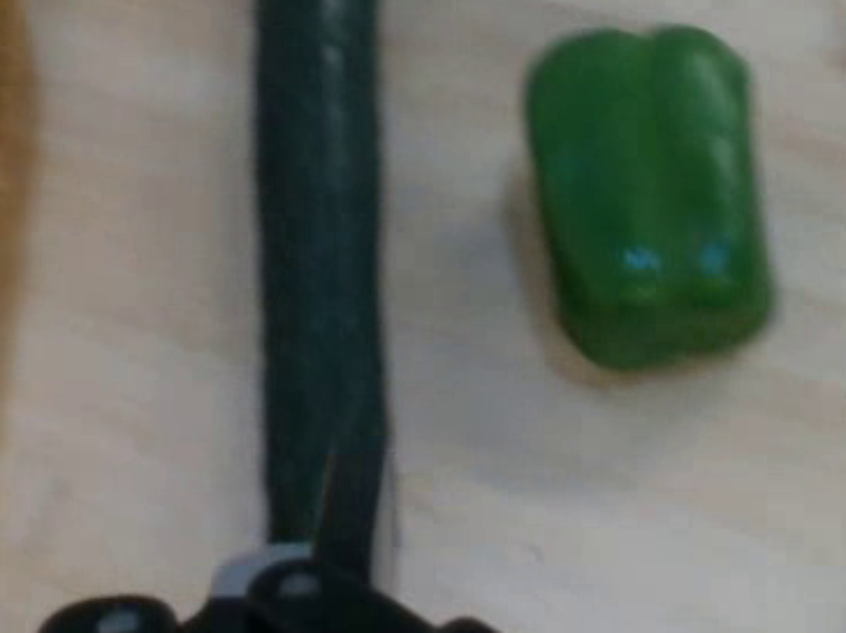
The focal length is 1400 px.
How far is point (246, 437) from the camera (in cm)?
40.9
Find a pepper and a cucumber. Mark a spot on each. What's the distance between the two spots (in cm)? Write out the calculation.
Pepper: pixel (650, 193), depth ≈ 35.4 cm
Cucumber: pixel (321, 165), depth ≈ 40.0 cm
Gap across the image ≈ 8.7 cm
Depth gap = 40.0 − 35.4 = 4.6 cm
Distance = √(gap across the image² + depth gap²) = √(8.7² + 4.6²) = 9.8 cm
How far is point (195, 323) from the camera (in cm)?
42.6
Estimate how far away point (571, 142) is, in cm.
36.2
